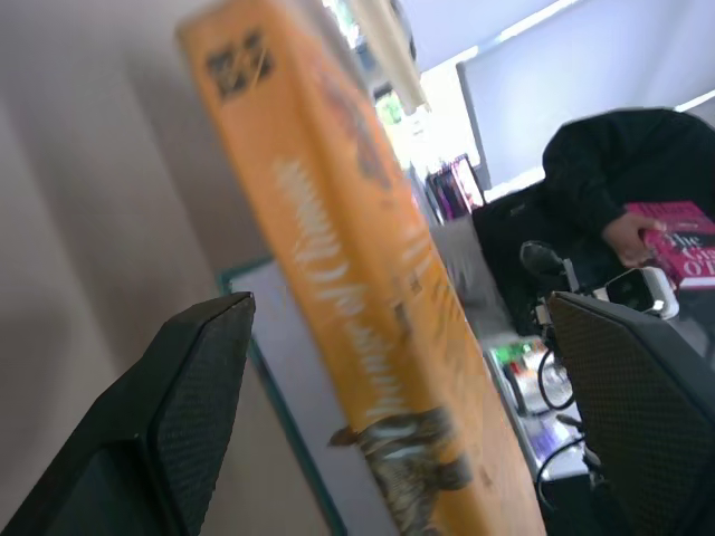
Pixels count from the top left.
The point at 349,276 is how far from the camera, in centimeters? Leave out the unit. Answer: 10.8
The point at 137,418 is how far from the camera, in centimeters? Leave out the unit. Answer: 5.9
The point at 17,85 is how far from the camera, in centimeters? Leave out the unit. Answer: 10.8
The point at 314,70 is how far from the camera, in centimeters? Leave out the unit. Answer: 12.6
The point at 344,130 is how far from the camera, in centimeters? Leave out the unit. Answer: 13.4
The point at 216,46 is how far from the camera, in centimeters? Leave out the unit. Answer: 11.5
